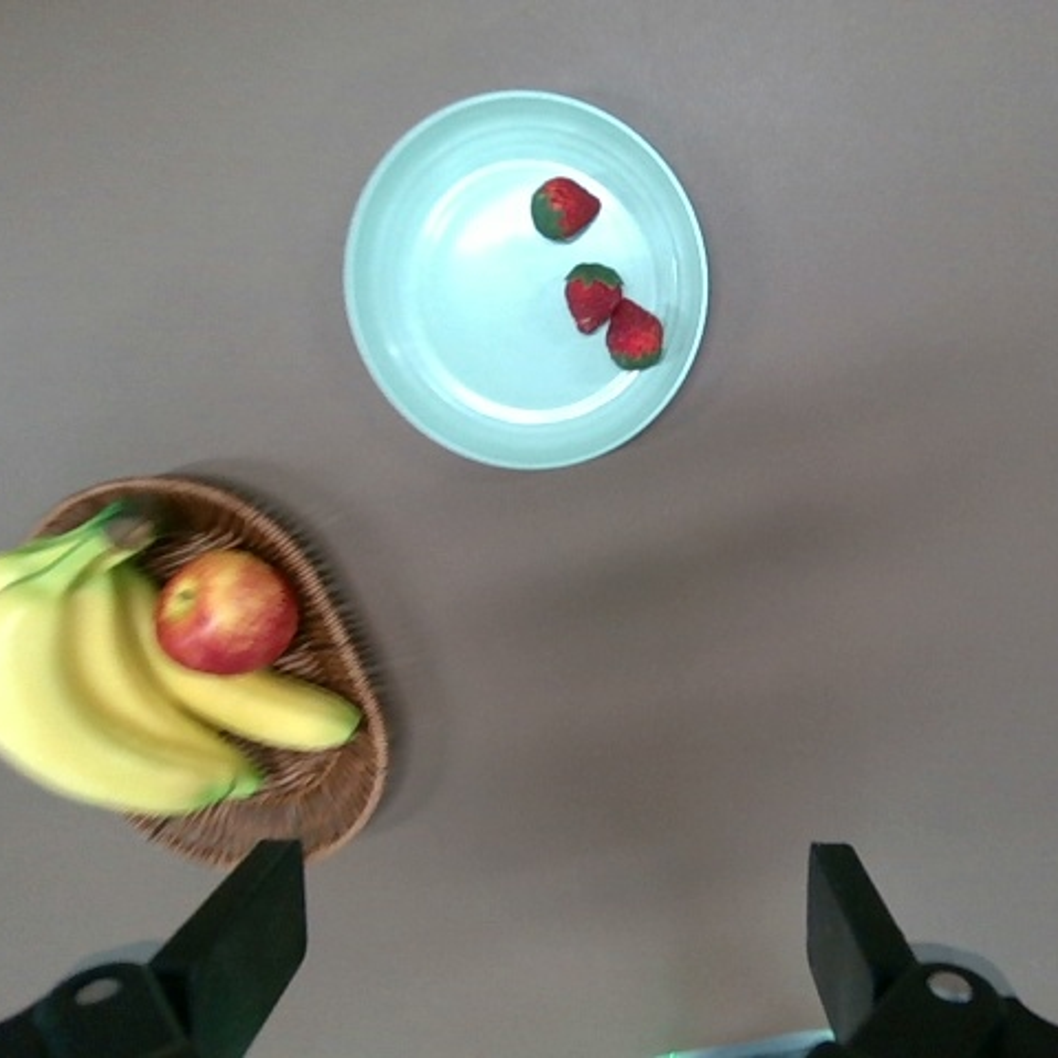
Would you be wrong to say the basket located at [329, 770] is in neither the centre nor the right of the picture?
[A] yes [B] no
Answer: B
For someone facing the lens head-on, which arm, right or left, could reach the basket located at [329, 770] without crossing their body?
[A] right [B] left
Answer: A
